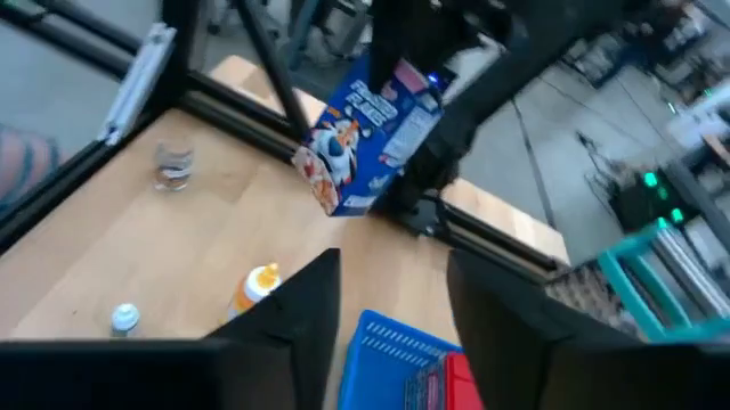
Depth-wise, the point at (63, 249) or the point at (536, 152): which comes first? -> The point at (63, 249)
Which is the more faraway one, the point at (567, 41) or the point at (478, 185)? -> The point at (478, 185)
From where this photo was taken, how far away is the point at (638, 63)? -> 454.3 centimeters
